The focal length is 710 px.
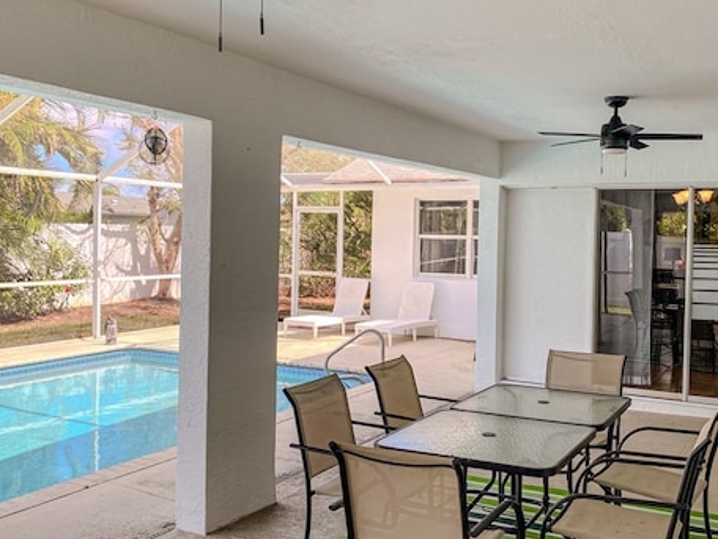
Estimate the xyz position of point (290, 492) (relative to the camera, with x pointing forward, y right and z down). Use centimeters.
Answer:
(451, -42, 138)

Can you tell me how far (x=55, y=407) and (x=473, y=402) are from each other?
4990 millimetres

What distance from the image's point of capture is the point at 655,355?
7.07 m

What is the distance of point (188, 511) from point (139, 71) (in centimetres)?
231

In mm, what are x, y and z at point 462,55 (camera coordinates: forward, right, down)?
(3886, 573, -1185)

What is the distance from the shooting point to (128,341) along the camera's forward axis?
10010 mm

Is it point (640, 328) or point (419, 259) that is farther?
point (419, 259)

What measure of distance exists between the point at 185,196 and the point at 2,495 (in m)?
2.75

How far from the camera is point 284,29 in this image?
3.45 m

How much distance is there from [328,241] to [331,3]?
9661 millimetres

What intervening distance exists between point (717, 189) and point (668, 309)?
126 cm

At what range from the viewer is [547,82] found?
4.49m

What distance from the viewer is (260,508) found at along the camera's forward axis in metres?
4.25

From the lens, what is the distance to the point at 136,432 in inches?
261

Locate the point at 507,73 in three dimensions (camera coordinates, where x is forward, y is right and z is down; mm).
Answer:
(4271, 911, -1200)

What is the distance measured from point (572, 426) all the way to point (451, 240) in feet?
25.6

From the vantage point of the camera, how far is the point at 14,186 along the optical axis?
32.7 feet

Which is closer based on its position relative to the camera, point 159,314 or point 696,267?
point 696,267

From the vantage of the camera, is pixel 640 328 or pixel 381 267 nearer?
pixel 640 328

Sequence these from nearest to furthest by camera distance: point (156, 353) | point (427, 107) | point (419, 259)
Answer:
1. point (427, 107)
2. point (156, 353)
3. point (419, 259)

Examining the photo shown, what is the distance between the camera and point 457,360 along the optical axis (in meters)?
9.22

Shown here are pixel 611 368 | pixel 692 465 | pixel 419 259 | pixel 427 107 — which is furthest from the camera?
pixel 419 259

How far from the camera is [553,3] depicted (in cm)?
294
